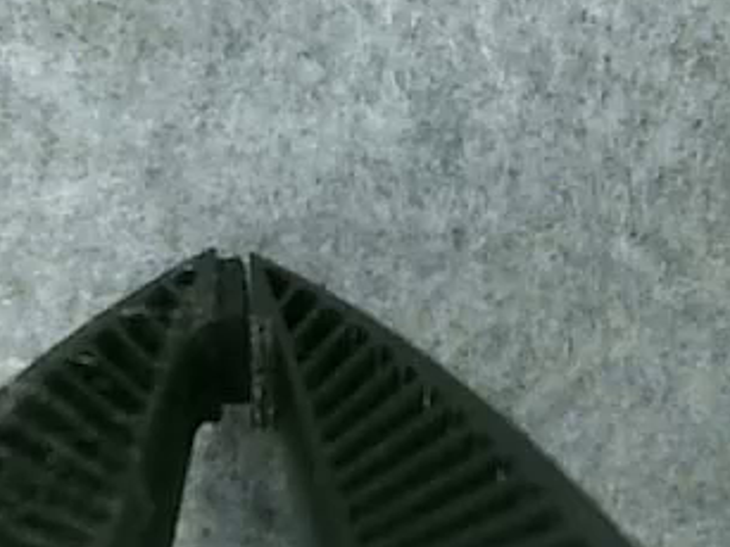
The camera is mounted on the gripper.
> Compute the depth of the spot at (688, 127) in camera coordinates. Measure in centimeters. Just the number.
14.0
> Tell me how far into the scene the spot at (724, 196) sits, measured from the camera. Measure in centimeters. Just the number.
14.1
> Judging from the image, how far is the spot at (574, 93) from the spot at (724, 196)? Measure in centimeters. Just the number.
2.3
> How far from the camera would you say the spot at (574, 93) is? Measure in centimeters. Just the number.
13.8
